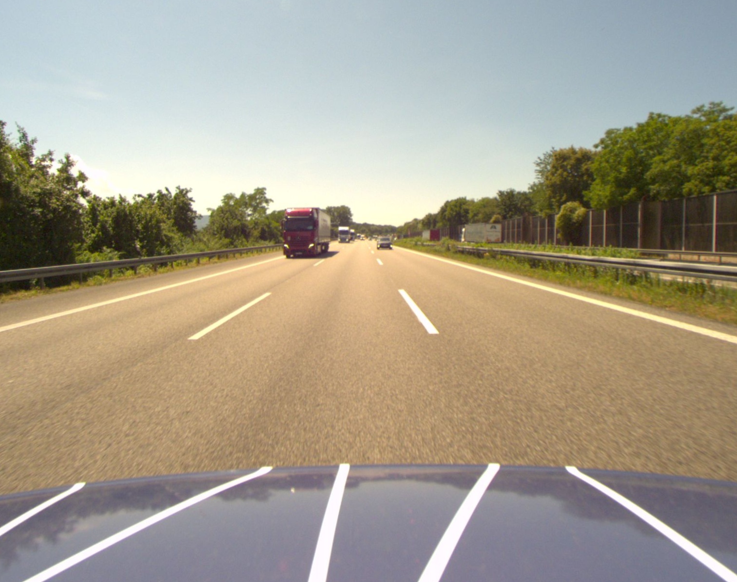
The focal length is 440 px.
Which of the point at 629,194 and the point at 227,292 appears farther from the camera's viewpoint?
the point at 629,194

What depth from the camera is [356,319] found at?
895cm

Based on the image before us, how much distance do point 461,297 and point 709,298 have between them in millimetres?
5424

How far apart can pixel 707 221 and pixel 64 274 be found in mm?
44014

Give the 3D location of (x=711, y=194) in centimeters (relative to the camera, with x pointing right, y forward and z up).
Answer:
(2691, 3586, 780)

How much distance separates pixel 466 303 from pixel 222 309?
19.4 feet

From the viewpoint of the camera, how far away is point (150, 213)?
2692cm

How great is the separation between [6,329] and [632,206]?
168 feet

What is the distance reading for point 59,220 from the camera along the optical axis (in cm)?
1673

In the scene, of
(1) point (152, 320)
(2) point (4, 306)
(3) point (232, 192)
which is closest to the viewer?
(1) point (152, 320)

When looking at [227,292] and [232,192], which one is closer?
[227,292]

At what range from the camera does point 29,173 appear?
15.2m

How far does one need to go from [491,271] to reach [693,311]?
10638 millimetres

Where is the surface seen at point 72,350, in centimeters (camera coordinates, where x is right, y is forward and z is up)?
(-466, 679, -91)

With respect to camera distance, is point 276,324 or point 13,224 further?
point 13,224

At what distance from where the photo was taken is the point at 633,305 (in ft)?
34.2

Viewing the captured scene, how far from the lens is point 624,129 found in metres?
47.5

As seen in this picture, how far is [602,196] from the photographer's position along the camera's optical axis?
48303 mm

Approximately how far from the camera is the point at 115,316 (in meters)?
9.73

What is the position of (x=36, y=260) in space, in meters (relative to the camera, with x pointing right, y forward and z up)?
(-12.61, 15.96, 1.15)

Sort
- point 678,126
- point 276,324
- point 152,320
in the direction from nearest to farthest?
point 276,324 < point 152,320 < point 678,126

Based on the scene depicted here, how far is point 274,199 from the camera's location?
71463 millimetres

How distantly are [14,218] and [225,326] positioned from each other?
13.4m
